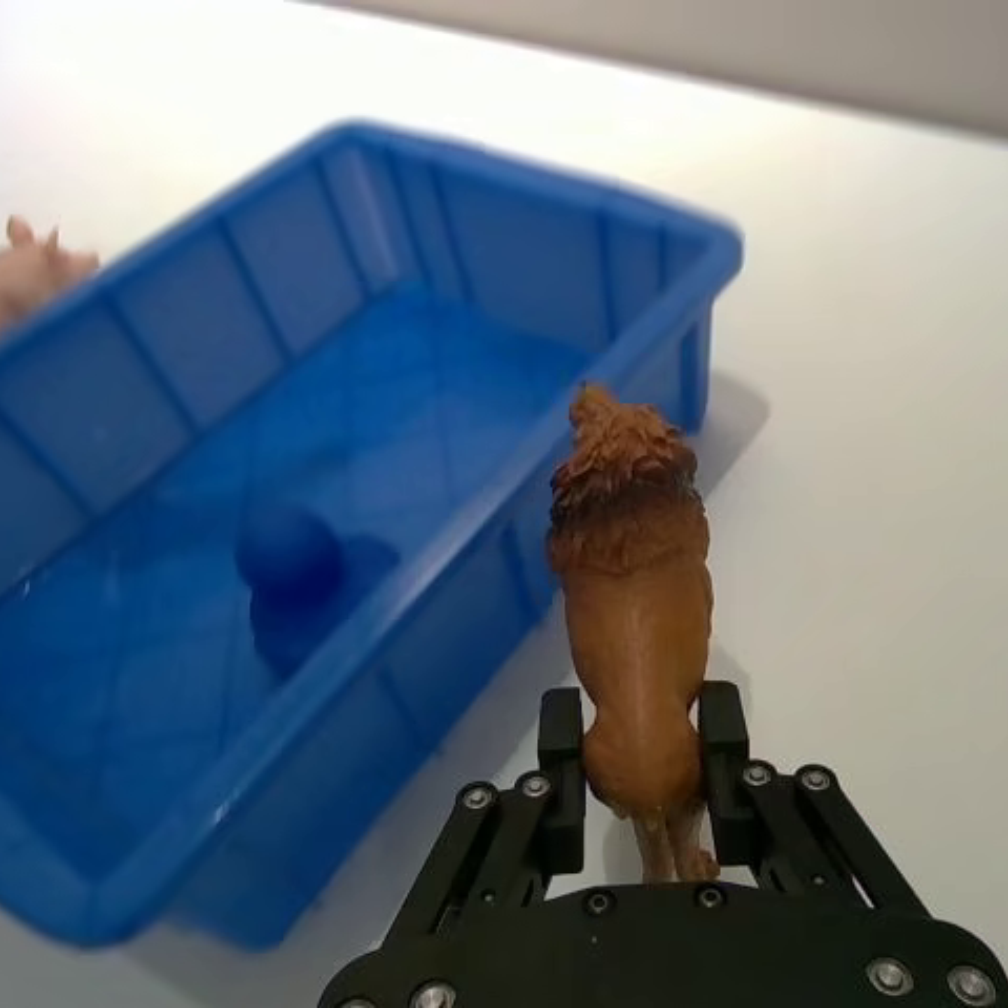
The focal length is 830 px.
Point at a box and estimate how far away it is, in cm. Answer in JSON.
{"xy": [538, 177], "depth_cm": 28.6}
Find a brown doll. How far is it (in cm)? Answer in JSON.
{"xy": [624, 555], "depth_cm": 16.4}
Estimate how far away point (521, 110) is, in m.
0.467
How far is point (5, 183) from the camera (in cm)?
46.5
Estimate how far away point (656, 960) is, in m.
0.101
